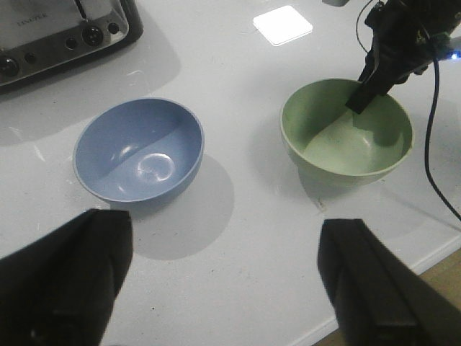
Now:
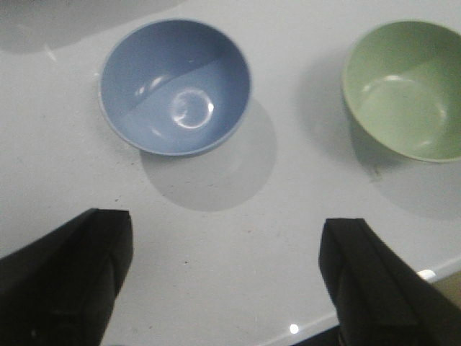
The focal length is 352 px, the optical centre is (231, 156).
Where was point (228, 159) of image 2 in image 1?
[191, 209]
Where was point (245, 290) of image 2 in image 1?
[212, 329]
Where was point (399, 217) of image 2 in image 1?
hidden
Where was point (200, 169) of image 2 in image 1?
[166, 221]
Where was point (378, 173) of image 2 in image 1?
[323, 205]
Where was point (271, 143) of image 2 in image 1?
[228, 191]
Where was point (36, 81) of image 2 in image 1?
[22, 165]
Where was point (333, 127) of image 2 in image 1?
[282, 172]
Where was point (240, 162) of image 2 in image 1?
[202, 210]
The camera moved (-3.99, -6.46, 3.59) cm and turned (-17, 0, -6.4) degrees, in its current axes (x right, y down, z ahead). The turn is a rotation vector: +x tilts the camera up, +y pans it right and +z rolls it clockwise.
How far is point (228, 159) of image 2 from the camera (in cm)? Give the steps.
In image 1: (191, 209)
Lens distortion: small
Without the rotation = (191, 209) rotated by (17, 0, 6.4) degrees = (191, 99)
Disparity in y = 99 − 159 = -60 px
Pixels from centre = 99 − 156 = -57 px
Depth = (focal length × move down − pixels from centre × move ahead) ÷ disparity = (352 × (-6.46) − (-57) × 3.59) ÷ (-60) = (-2273.92 − (-204.63)) ÷ (-60) = -2069.29 ÷ (-60) = 34.5 cm
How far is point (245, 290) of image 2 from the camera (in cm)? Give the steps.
In image 1: (212, 329)
Lens distortion: small
Without the rotation = (212, 329) rotated by (17, 0, 6.4) degrees = (202, 210)
Disparity in y = 210 − 290 = -80 px
Pixels from centre = 210 − 156 = 54 px
Depth = (focal length × move down − pixels from centre × move ahead) ÷ disparity = (352 × (-6.46) − 54 × 3.59) ÷ (-80) = (-2273.92 − 193.86) ÷ (-80) = -2467.78 ÷ (-80) = 30.8 cm
